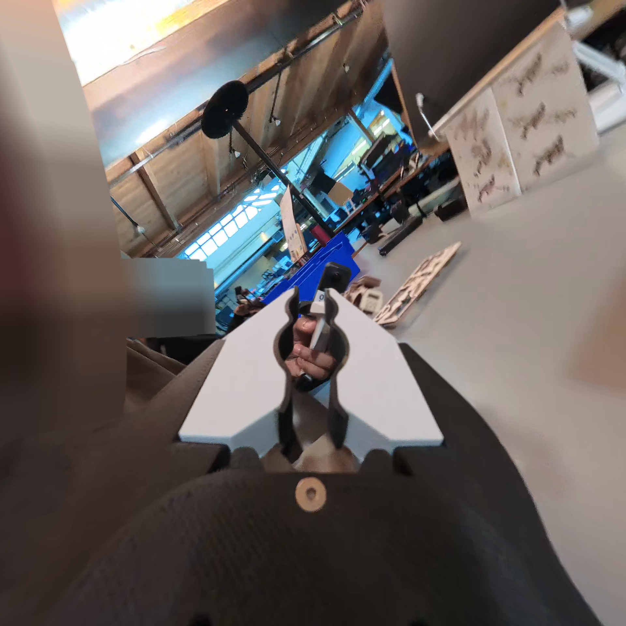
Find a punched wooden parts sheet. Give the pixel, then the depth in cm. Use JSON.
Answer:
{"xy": [420, 284], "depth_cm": 39.6}

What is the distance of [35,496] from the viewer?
0.18 m

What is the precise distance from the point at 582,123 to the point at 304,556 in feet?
1.64

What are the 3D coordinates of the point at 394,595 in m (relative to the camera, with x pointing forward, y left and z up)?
(0.039, -0.012, -0.042)

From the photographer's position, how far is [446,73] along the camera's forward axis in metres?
0.45

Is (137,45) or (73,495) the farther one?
(137,45)

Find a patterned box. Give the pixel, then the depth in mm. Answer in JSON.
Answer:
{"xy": [518, 135], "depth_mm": 376}

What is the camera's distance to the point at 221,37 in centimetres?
234.3

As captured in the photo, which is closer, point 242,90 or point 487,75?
point 487,75

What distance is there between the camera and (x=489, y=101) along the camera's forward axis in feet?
1.29

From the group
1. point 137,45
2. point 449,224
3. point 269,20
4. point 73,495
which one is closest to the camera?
point 73,495

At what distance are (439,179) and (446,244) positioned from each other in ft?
7.40

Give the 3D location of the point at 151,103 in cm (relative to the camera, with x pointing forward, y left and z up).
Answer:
(219.0, 134.5, 174.7)

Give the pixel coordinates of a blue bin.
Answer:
(321, 262)

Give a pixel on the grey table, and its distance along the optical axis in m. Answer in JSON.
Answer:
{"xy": [508, 305], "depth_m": 0.246}

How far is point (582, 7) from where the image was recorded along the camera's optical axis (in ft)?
0.98

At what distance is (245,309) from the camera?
4.241ft

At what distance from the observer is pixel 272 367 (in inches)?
3.26

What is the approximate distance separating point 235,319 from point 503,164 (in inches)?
47.12

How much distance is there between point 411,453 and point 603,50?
2637 millimetres

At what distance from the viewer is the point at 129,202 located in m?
4.38
